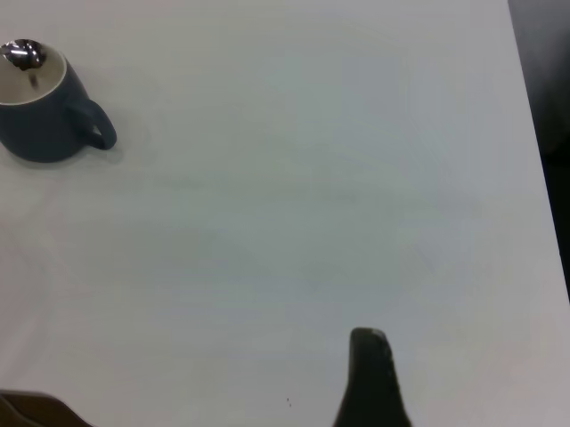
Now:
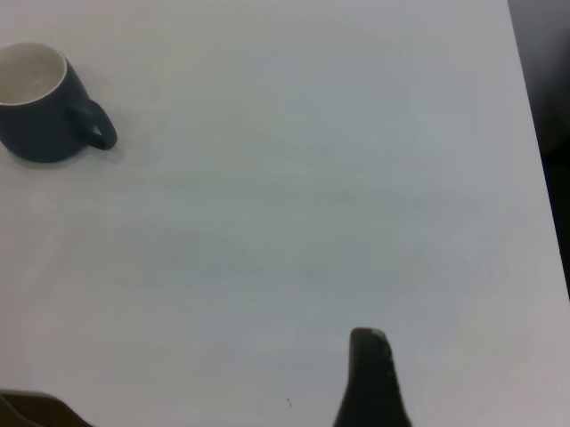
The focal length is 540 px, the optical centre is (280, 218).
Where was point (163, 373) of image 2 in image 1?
[162, 373]
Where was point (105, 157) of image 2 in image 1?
[105, 157]
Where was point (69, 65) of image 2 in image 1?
[68, 65]
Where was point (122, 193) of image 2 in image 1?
[121, 193]
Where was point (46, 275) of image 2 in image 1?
[46, 275]
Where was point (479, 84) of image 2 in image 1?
[479, 84]
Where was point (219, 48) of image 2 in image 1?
[219, 48]
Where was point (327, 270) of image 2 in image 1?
[326, 271]
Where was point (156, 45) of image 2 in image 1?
[156, 45]
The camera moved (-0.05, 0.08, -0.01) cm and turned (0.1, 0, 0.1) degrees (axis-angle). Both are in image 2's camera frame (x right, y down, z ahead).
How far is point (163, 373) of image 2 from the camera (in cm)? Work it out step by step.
Same point in image 1: (162, 373)
Lens distortion: small
With the camera's turn undone = (162, 373) rotated by (-0.1, 0, -0.1) degrees = (162, 374)
Shift in x = 162 - 163 = -1 px, too small to triangulate
Depth ≈ 45.9 cm
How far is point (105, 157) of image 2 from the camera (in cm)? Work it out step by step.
Same point in image 1: (105, 157)
Lens distortion: small
With the camera's turn undone = (105, 157) rotated by (-0.1, 0, -0.1) degrees = (105, 158)
Shift in y = 158 - 157 = 1 px, too small to triangulate
Depth ≈ 56.3 cm
